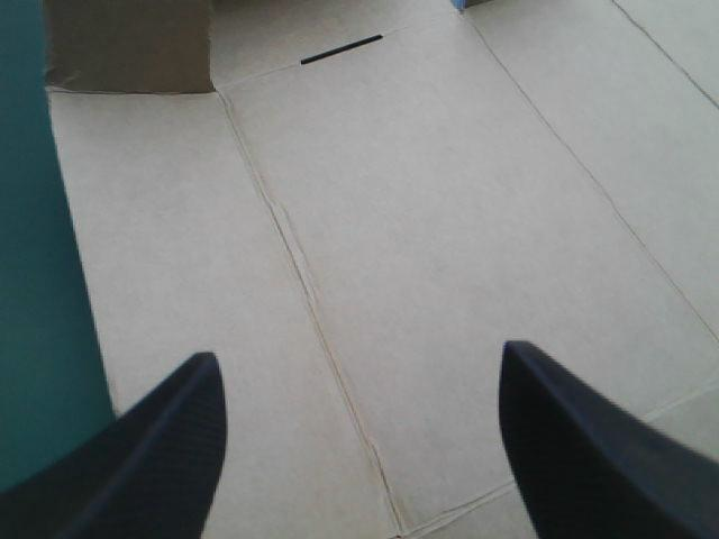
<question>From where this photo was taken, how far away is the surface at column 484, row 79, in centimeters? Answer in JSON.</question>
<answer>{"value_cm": 36.4}</answer>
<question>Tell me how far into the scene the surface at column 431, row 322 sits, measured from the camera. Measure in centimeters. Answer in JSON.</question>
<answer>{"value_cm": 28.6}</answer>
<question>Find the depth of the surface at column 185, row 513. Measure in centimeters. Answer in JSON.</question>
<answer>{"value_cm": 9.6}</answer>
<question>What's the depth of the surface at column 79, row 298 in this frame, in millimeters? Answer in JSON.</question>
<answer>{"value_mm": 302}</answer>
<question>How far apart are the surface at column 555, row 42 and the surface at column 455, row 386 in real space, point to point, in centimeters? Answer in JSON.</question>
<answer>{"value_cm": 24.7}</answer>
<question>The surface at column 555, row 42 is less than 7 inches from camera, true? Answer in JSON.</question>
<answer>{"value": false}</answer>
